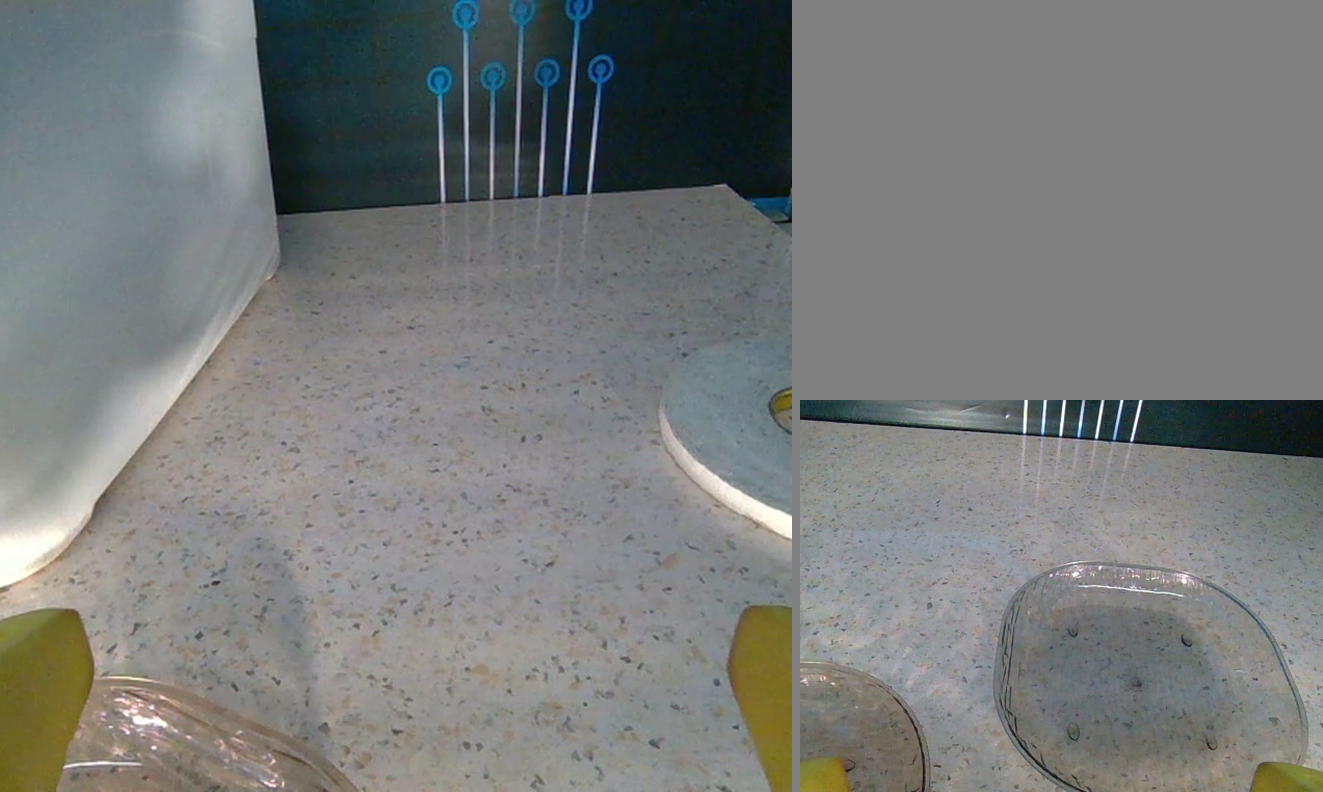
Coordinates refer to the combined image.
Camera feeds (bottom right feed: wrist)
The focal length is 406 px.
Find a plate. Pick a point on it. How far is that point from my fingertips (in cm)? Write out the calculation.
Where the fingertips would meet: pixel (1046, 784), depth ≈ 9.3 cm
Plate: pixel (1145, 683), depth ≈ 21.2 cm
Forward = object depth − fingertip depth = 21.2 − 9.3 = 11.9 cm
Right of the fingertips ≈ 5.3 cm
Down from the fingertips ≈ -0.9 cm
Distance = √(forward² + right² + down²) = √(11.9² + 5.3² + (-0.9)²) = 13.1 cm
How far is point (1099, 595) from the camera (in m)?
0.254
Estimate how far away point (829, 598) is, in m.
0.234
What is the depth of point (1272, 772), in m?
0.085
